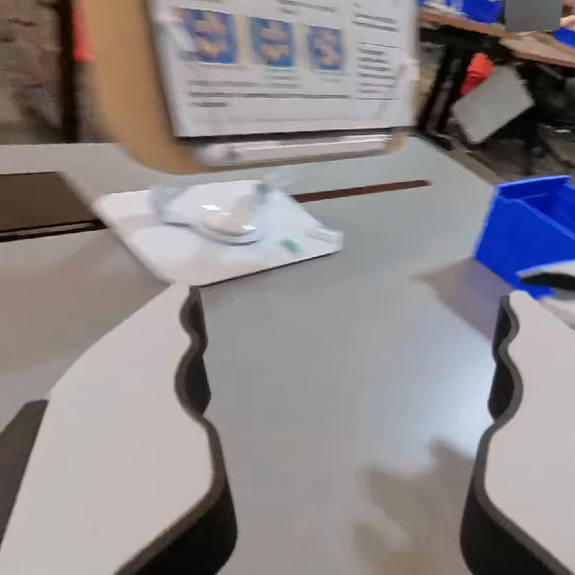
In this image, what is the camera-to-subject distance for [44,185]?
0.580 meters

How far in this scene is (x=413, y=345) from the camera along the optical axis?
19.65 inches

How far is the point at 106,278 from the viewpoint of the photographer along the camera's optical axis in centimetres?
48.1

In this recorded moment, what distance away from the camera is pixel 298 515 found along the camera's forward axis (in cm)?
32.9

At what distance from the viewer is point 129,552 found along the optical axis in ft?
0.217

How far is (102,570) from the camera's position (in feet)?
0.212

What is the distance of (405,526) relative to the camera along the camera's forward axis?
0.335m

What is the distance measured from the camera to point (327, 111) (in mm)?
472

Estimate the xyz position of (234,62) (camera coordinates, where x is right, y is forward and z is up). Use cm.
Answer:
(-3.2, 40.5, 16.3)

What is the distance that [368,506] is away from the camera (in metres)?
0.343
